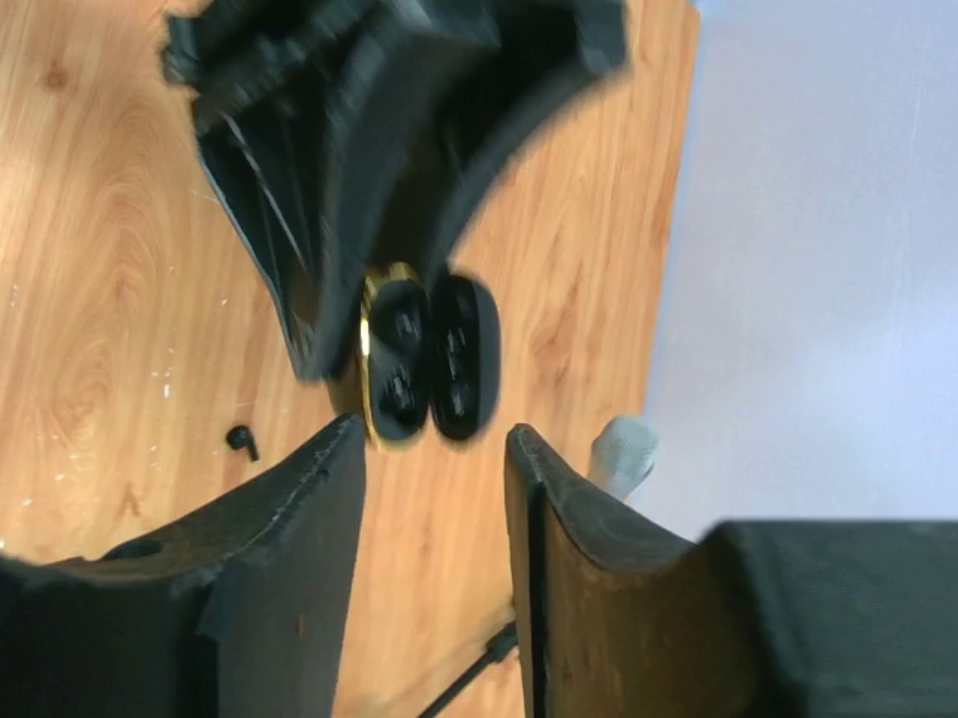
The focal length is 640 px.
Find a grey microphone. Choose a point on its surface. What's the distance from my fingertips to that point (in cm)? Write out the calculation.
Where the fingertips would meet: at (433, 433), depth ≈ 14.9 cm
Grey microphone: at (621, 455), depth ≈ 48.2 cm
Forward = object depth - fingertip depth = 48.2 - 14.9 = 33.3 cm
Right of the fingertips ≈ 12.8 cm
Down from the fingertips ≈ 5.7 cm
Straight-line distance = √(forward² + right² + down²) = √(33.3² + 12.8² + 5.7²) = 36.1 cm
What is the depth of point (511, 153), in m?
0.174
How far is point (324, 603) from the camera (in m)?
0.103
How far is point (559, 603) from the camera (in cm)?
7.5
